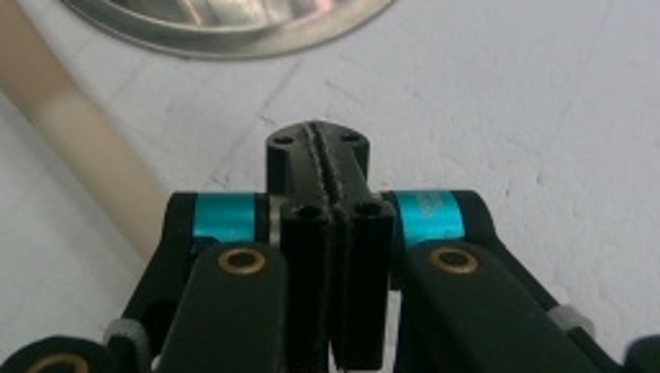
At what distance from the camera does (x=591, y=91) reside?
0.182 m

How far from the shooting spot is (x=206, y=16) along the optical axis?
6.61 inches

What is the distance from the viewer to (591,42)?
0.191 meters

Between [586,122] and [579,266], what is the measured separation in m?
0.046

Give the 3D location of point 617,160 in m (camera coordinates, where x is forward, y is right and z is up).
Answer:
(0.173, 0.082, 0.008)

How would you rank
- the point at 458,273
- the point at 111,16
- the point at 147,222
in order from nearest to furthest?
the point at 458,273, the point at 147,222, the point at 111,16

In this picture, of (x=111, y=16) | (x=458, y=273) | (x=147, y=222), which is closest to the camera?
(x=458, y=273)

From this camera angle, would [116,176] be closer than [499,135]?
Yes

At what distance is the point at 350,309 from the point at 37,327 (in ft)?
0.301

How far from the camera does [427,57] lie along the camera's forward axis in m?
0.179

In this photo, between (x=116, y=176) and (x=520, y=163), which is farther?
(x=520, y=163)

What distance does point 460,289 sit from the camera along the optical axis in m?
0.066

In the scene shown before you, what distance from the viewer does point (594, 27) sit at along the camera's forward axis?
0.635ft

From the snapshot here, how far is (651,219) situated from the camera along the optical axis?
16.7 cm

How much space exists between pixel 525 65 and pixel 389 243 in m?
0.126

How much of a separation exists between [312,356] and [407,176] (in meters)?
0.091

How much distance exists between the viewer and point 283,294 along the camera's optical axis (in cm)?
6.3

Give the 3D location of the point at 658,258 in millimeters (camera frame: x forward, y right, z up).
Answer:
(163, 86, -19)

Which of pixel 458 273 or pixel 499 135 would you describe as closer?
pixel 458 273

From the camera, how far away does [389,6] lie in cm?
18.5

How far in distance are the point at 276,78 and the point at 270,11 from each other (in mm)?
22

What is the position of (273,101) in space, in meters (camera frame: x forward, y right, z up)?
(0.164, -0.017, 0.025)

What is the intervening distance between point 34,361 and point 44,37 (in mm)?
139
